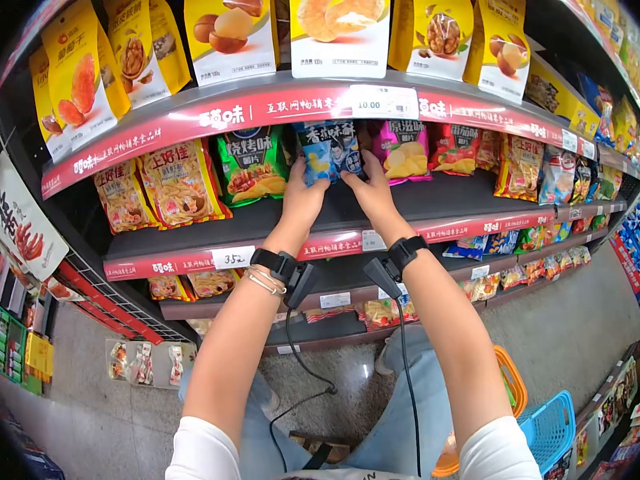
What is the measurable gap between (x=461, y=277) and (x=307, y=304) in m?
0.581

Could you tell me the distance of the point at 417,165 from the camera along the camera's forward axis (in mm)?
470

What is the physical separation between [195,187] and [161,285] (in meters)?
0.352

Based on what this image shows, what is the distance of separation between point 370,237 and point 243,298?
9.79 inches

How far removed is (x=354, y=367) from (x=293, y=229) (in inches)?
30.20

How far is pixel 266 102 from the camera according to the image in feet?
0.856

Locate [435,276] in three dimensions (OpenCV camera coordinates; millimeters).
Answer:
(146, 47, 287)

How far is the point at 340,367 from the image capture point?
86.9cm

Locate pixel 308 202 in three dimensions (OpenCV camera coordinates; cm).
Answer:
(-1.6, -5.0, 33.0)

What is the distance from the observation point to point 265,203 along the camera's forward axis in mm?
478

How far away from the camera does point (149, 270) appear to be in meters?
0.405

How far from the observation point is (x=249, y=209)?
18.88 inches

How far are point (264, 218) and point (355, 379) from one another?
2.382ft

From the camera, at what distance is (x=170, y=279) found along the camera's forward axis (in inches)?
22.08

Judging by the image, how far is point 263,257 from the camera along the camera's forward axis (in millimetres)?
298

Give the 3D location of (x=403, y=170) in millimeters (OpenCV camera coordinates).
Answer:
(171, -143, 472)

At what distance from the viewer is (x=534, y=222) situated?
47.5cm
